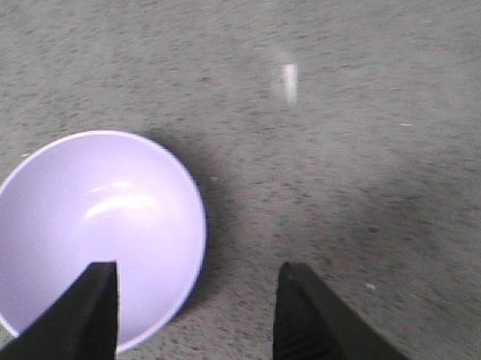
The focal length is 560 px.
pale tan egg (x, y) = Not visible
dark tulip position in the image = Not visible
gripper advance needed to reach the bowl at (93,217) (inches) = 9.0
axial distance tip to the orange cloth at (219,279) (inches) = Not in frame
